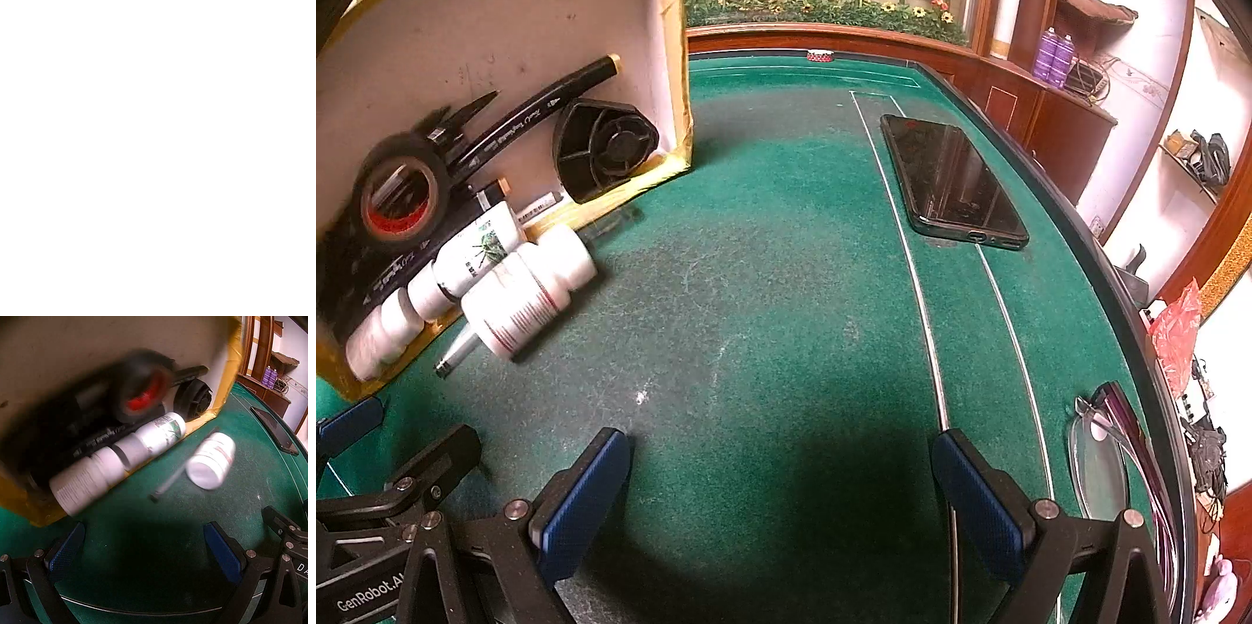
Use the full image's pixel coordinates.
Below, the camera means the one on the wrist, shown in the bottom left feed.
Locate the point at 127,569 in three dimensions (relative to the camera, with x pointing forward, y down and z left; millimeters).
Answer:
(88, 73, 19)

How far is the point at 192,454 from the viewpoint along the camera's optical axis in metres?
0.167

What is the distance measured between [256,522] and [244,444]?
0.125 m

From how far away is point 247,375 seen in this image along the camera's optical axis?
960 millimetres

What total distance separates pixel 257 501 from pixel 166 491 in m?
0.104

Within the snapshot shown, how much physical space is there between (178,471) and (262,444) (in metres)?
0.180

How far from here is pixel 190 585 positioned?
8.1 centimetres

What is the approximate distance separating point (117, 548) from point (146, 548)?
0.022 metres

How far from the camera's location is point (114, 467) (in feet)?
0.355

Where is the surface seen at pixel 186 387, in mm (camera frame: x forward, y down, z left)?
(149, -98, -40)

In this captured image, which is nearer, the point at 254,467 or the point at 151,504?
the point at 151,504

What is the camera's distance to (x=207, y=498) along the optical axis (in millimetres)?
130

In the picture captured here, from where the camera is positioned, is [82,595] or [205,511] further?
[205,511]

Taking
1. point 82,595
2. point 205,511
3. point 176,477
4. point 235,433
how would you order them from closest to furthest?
point 82,595, point 205,511, point 176,477, point 235,433

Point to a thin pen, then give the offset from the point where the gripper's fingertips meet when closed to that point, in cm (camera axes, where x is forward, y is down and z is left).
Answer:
(170, 482), offset (1.2, -3.1, -2.5)

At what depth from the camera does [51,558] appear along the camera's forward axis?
0.177ft

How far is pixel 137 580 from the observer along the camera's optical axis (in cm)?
8.3

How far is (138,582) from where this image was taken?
0.082 m
